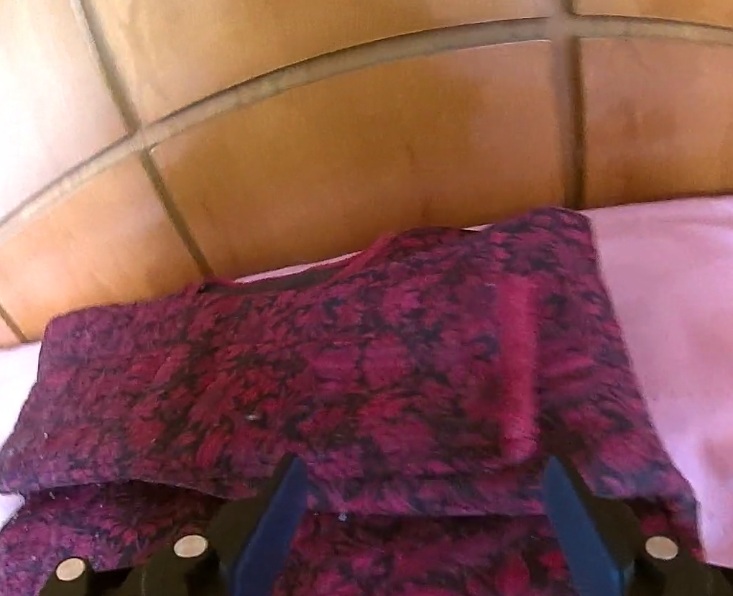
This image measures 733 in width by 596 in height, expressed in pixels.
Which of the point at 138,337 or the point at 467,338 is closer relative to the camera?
the point at 467,338

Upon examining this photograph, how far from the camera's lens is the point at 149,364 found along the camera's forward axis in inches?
10.07

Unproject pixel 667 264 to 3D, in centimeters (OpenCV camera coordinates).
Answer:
(20.5, -2.8, 25.9)

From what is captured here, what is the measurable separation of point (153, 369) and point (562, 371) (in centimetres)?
22.7

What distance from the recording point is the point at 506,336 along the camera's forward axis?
7.02 inches

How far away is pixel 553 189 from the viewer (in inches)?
15.64

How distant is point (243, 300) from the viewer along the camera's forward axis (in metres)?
0.272

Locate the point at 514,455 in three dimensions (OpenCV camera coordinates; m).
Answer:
(0.049, 0.053, 0.138)

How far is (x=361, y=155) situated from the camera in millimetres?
392

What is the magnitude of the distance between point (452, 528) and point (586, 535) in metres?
0.084

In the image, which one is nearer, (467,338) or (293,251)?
(467,338)

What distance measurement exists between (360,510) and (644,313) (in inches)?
7.92

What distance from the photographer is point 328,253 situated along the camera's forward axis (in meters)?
0.451

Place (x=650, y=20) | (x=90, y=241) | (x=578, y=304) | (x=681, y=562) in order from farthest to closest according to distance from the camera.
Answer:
(x=90, y=241), (x=650, y=20), (x=578, y=304), (x=681, y=562)

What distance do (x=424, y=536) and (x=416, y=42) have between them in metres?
0.352

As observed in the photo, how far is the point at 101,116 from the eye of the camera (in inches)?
14.13

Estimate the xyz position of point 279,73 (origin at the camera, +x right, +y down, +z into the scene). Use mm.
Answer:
(-79, -193, 347)

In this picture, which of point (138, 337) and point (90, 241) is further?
point (90, 241)

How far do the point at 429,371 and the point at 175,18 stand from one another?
363mm

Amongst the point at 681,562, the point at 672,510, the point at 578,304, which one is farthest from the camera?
the point at 578,304

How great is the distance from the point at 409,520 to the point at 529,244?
0.148 m

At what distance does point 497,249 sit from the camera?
0.745 ft

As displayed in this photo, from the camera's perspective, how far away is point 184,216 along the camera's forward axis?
0.431m
